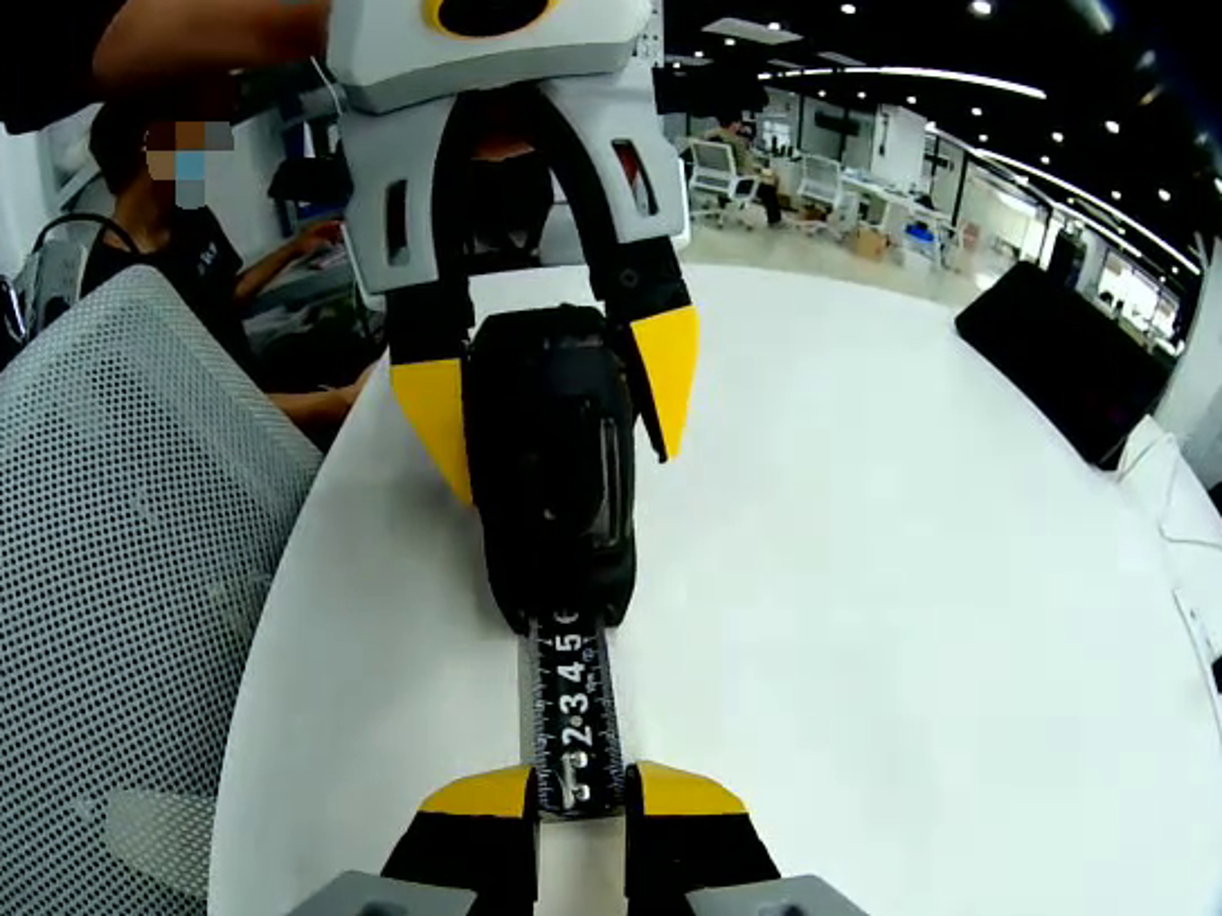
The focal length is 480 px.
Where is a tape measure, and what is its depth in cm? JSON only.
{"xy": [574, 714], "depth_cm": 12.5}
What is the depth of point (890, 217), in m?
2.644
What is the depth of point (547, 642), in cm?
14.2
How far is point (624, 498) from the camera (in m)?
0.127
